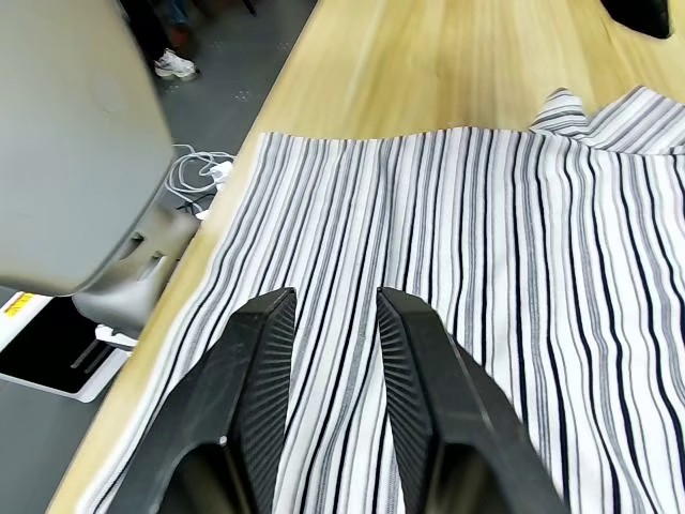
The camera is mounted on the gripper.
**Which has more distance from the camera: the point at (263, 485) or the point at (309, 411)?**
The point at (309, 411)

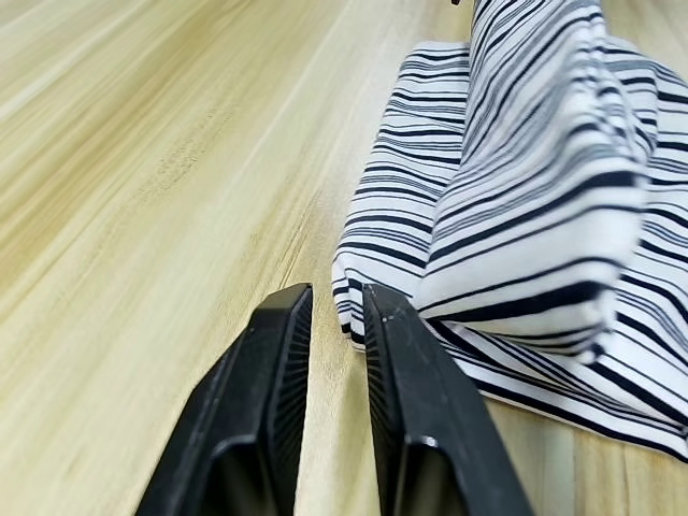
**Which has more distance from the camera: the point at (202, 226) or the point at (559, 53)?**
The point at (202, 226)

